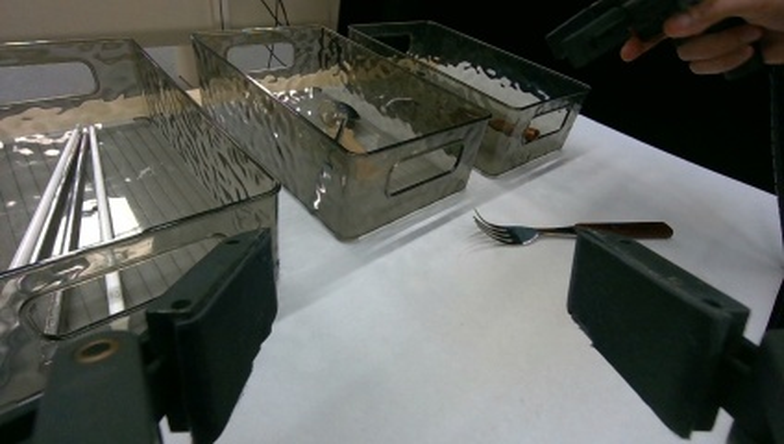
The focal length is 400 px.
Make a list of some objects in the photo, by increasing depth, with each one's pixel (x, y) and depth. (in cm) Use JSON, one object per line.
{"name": "white chopstick", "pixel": [115, 300], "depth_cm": 22.4}
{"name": "clear gray plastic bin", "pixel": [115, 182], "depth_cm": 31.0}
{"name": "fork with wooden handle", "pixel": [507, 234], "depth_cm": 33.9}
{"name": "clear gray plastic bin", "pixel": [533, 108], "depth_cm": 37.4}
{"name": "clear gray plastic bin", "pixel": [361, 141], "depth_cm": 42.5}

